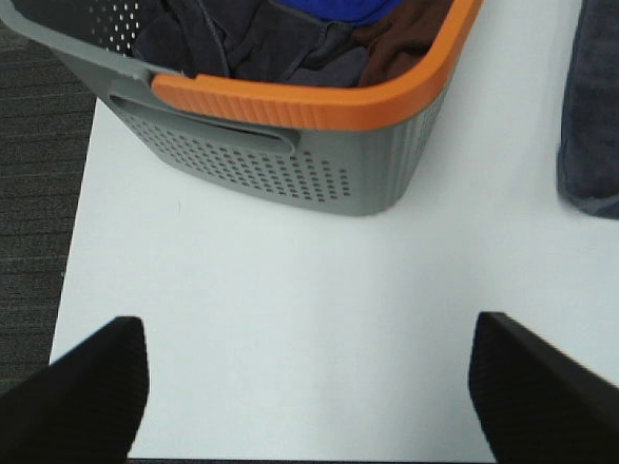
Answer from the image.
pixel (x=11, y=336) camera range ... 115.0 centimetres
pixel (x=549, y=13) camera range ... 46.2 centimetres
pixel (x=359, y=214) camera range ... 41.2 centimetres
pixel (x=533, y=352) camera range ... 9.8 centimetres
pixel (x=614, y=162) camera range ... 40.8 centimetres
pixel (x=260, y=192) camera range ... 40.9 centimetres
